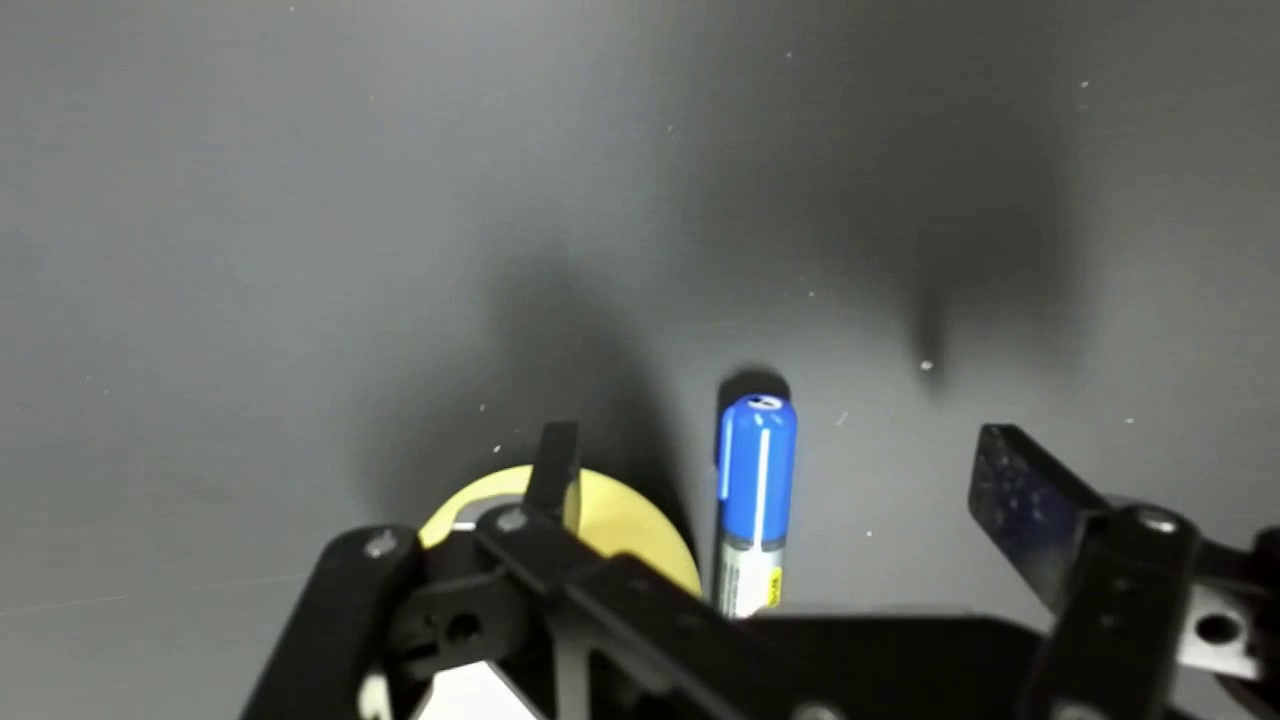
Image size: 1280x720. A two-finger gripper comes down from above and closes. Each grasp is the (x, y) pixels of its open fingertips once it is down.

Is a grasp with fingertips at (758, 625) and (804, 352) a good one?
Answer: Yes

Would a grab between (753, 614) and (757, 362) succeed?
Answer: Yes

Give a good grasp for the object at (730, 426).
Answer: [[688, 480], [810, 512]]

